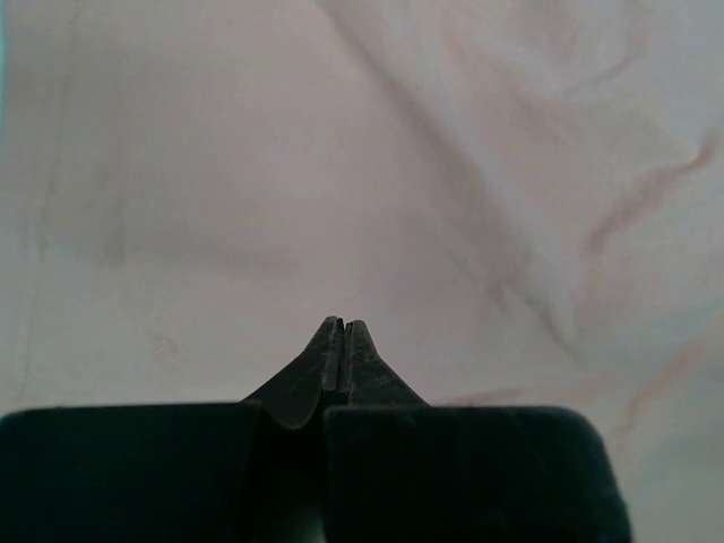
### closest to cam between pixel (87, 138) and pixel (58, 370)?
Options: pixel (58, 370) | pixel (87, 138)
pixel (87, 138)

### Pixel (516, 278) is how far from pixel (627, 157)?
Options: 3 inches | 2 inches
3 inches

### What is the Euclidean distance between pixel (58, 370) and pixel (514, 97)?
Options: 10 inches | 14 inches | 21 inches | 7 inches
10 inches

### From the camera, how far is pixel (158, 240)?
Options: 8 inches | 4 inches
8 inches

